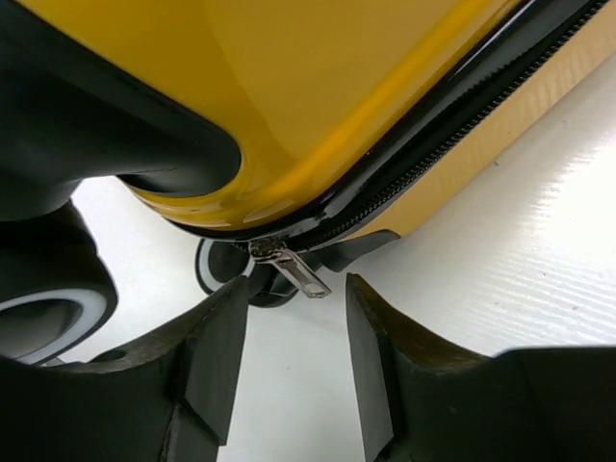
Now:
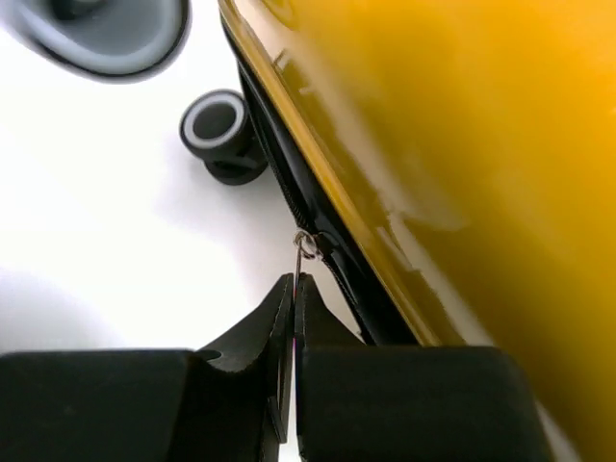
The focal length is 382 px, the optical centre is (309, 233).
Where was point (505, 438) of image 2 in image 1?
on the gripper
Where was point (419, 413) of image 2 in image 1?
on the gripper
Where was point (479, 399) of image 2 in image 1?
on the gripper
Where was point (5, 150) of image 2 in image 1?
out of view
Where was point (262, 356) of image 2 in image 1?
on the gripper
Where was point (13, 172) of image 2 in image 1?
out of view
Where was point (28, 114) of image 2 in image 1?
out of view
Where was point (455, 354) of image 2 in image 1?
on the gripper
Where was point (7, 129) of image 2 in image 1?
out of view
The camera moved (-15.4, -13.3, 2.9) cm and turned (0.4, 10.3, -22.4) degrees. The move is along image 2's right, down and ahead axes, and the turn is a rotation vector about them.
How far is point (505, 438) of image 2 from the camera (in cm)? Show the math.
Match in image 1: it moves with the camera, so can't triangulate
Depth ≈ 2.9 cm
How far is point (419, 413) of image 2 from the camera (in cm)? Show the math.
Match in image 1: it moves with the camera, so can't triangulate
Depth ≈ 3.0 cm
